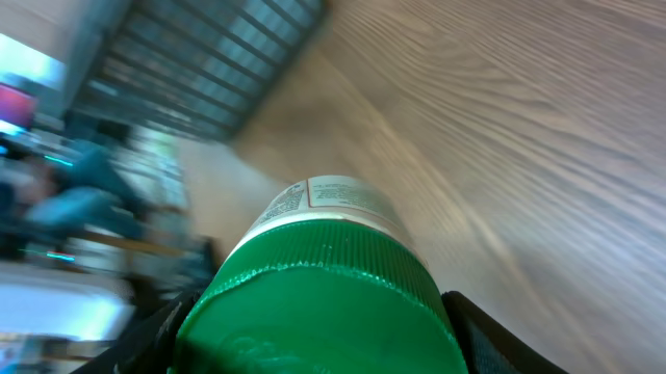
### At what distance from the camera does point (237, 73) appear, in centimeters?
55.1 centimeters.

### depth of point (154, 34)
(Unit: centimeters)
44.6 centimeters.

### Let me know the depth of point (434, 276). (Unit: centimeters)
33.5 centimeters.

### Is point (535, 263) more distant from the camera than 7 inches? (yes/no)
Yes.

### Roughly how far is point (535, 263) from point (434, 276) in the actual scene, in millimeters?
90 millimeters.

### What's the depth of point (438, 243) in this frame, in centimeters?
34.2 centimeters.

